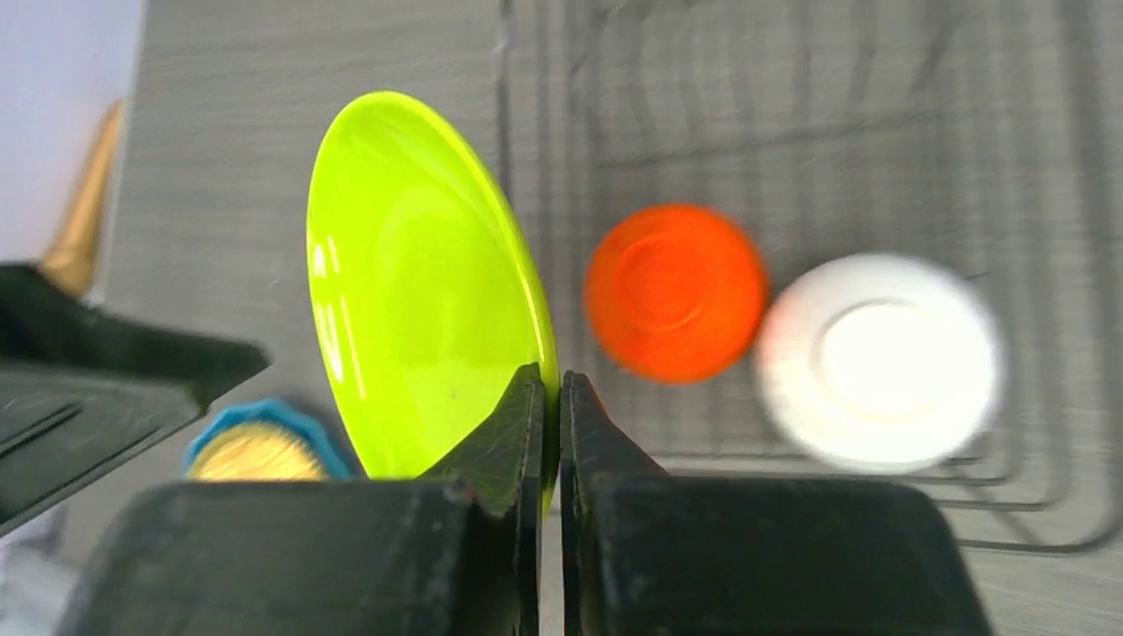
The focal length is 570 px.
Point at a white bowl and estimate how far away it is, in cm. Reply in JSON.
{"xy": [878, 345], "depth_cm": 25.6}
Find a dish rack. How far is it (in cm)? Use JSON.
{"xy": [882, 125], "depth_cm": 34.5}
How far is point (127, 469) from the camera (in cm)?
56.7
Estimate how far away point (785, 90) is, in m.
0.367
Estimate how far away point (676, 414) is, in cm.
37.7
